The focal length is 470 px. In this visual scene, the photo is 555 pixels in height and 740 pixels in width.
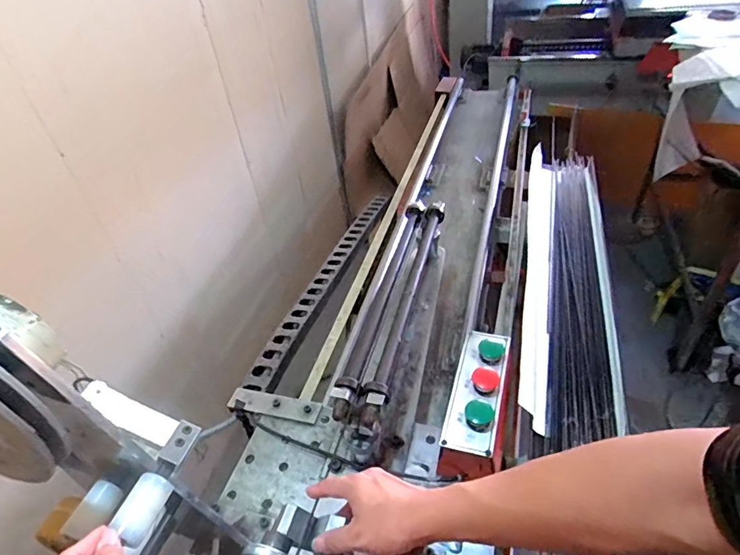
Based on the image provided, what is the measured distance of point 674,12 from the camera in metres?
2.131

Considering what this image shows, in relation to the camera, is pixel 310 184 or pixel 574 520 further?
pixel 310 184

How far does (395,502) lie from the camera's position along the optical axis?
43.7 centimetres

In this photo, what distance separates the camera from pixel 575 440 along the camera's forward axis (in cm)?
71.9

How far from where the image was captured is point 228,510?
2.190 feet

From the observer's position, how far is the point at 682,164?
1879 millimetres

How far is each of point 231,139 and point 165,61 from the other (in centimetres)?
29.0

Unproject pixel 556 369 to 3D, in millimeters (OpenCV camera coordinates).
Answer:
(324, 160, 822)

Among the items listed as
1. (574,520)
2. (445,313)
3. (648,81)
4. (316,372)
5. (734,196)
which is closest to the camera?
(574,520)

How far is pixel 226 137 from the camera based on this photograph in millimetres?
1505

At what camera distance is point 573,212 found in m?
1.158

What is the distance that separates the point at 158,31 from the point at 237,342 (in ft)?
3.218

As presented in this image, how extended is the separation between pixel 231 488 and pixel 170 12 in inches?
47.16

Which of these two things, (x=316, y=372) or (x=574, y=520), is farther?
(x=316, y=372)

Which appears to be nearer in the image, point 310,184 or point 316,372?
point 316,372

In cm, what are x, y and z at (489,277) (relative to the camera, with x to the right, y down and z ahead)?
(30.0, 0.0, 119.4)

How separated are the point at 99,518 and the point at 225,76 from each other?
1.274 meters

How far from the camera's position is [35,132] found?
0.896m

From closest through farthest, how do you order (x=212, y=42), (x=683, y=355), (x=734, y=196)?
1. (x=212, y=42)
2. (x=683, y=355)
3. (x=734, y=196)

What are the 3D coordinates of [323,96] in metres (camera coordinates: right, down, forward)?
(-0.204, -0.791, 2.067)

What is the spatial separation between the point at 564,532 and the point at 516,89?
2.012 meters

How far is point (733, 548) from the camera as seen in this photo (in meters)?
0.301

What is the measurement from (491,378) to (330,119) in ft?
5.644
